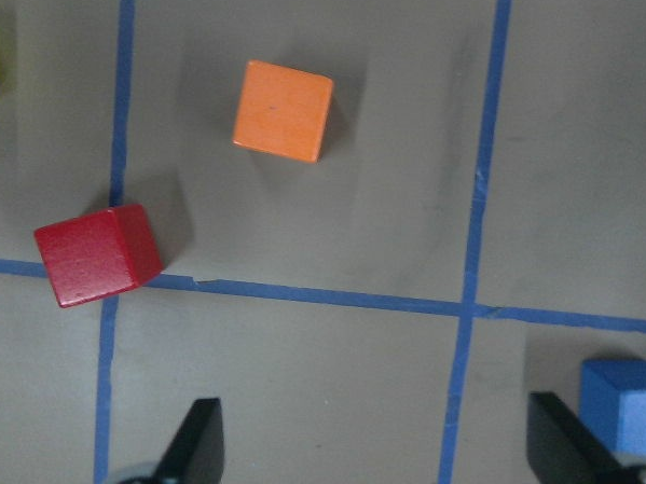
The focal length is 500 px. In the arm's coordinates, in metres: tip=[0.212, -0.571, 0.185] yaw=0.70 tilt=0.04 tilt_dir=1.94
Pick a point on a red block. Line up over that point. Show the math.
Red block: pixel (100, 254)
Spot straight below the gripper: (349, 295)
Offset right in the image: about -0.146 m
Offset up in the image: about 0.036 m
Image right, in the arm's axes = (cos(yaw), sin(yaw)) = (cos(0.70), sin(0.70)) = (0.765, 0.644)
Image up, in the arm's axes = (-sin(yaw), cos(yaw)) = (-0.644, 0.765)
Move = offset right * image right + offset up * image up = -0.146 * (0.765, 0.644) + 0.036 * (-0.644, 0.765) = (-0.135, -0.066) m
New position = tip + move = (0.212, -0.571) + (-0.135, -0.066) = (0.077, -0.637) m
Length of the move = sqrt((-0.135)^2 + (-0.066)^2) = 0.150 m
Lined up to begin with (within 0.02 m)? 0.150 >= 0.02, so no
